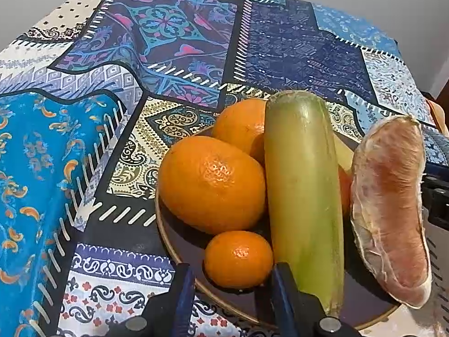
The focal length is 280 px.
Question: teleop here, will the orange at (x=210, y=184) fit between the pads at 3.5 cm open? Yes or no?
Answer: No.

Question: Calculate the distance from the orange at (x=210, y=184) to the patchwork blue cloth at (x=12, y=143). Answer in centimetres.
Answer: Approx. 15.3 cm.

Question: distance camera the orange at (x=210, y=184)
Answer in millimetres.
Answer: Approx. 133 mm.

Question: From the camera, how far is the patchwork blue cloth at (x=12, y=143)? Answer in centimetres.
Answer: Approx. 15.1 cm.

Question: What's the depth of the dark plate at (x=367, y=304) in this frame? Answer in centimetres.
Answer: Approx. 14.0 cm.

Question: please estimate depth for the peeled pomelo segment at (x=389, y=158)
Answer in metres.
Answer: Approx. 0.134 m.

